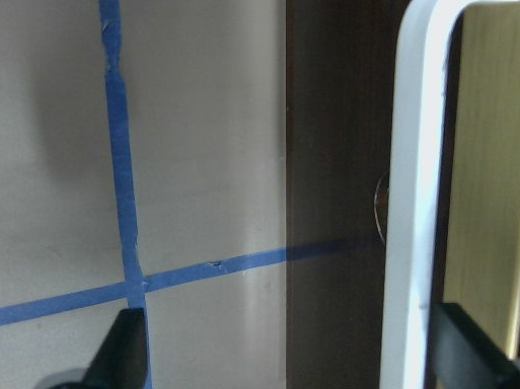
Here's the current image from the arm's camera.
If a hand at the photo's centre reaches for the silver handle, does it go left or right?
[a] left
[b] right
=> [b]
Would taping a card over the right half of the image leave the silver handle mostly uncovered?
[a] no
[b] yes
=> [a]
If this image were split down the middle into two tiles, which tile would lack the brass plate located at (499, 105), right or left?
[a] right
[b] left
=> [b]
To centre the brass plate located at (499, 105), which direction would be productive to pan, right or left?
[a] left
[b] right
=> [b]
